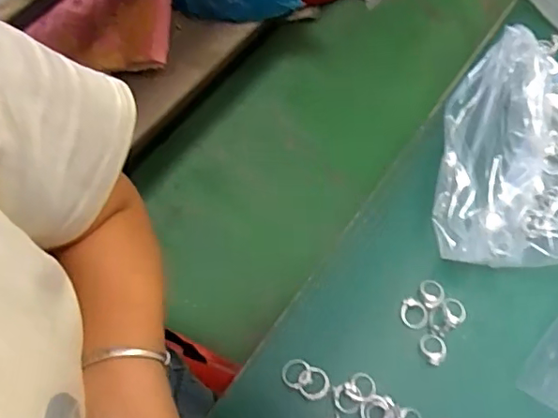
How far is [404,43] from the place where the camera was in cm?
144.5

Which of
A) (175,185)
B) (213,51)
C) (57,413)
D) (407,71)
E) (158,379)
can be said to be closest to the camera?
(57,413)

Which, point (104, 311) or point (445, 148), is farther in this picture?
point (445, 148)

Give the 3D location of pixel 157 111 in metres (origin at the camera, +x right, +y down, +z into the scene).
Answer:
(-0.242, -0.197, 1.124)

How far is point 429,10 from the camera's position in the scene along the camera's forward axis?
1472 millimetres

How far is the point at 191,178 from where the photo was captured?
1286 mm

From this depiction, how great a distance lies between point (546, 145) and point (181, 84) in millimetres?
896

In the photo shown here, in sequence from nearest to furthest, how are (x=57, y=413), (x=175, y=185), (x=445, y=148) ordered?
(x=57, y=413)
(x=445, y=148)
(x=175, y=185)

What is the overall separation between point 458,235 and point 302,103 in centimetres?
102.1

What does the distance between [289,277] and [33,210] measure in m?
0.95

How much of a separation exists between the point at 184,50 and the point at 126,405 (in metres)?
0.96

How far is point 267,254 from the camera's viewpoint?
1.25m

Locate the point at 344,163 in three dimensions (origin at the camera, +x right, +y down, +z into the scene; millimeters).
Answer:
(164, -113, 1342)

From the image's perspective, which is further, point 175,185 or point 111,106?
point 175,185

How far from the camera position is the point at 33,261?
26.6cm

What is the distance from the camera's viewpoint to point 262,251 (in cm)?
125.2

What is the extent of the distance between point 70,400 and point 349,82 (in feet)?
4.05

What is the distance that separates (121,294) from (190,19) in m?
0.97

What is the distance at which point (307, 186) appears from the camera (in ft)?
4.35

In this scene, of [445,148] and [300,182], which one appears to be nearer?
[445,148]

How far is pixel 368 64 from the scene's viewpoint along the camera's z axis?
4.674 feet

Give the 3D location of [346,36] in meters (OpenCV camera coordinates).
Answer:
(0.181, -0.458, 1.436)

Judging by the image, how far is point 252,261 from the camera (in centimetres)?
123.2
